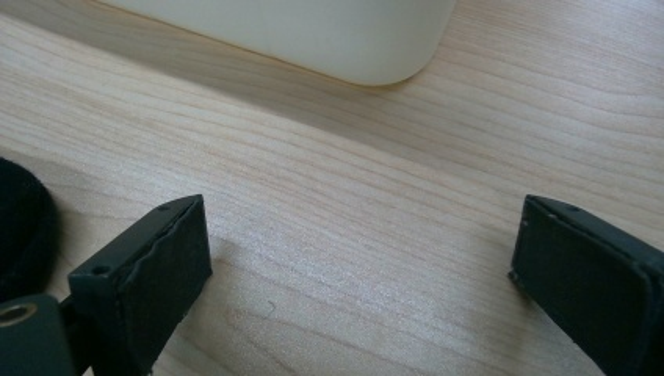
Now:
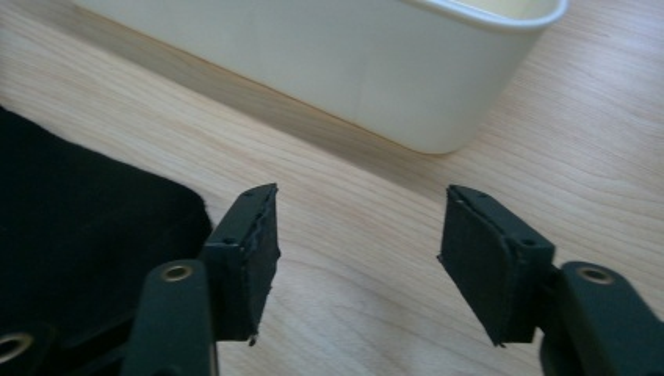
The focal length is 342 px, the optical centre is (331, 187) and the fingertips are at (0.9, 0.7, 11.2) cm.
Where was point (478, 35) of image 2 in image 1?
out of view
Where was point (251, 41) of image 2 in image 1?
out of view
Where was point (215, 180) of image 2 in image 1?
[81, 152]
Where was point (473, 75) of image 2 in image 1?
out of view
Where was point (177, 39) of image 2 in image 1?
out of view
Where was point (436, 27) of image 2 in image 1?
out of view
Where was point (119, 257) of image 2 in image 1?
out of view
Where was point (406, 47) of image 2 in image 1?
out of view
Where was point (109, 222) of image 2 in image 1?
out of view
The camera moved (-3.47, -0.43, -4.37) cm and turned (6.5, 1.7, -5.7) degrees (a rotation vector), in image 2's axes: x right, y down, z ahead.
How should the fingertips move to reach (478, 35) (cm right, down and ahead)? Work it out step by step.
Match in image 1: out of view, so can't triangulate
Depth by eye ≈ 11.9 cm
Right of the camera = (x - centre x) × depth / focal length = (478 - 331) × 11.9 / 342 = 5.1 cm
Down from the camera = (y - centre y) × depth / focal length = (35 - 187) × 11.9 / 342 = -5.3 cm
Offset = (right, down, depth) - fingertips = (5.1, -5.3, 11.9) - (0.9, 0.7, 11.2) = (4.2, -6.0, 0.7) cm
Between the fingers? no
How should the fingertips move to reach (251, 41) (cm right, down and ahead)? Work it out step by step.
Match in image 1: out of view, so can't triangulate
Depth by eye ≈ 17.0 cm
Right of the camera = (x - centre x) × depth / focal length = (251 - 331) × 17.0 / 342 = -4.0 cm
Down from the camera = (y - centre y) × depth / focal length = (41 - 187) × 17.0 / 342 = -7.3 cm
Offset = (right, down, depth) - fingertips = (-4.0, -7.3, 17.0) - (0.9, 0.7, 11.2) = (-4.9, -8.0, 5.8) cm
Between the fingers? no
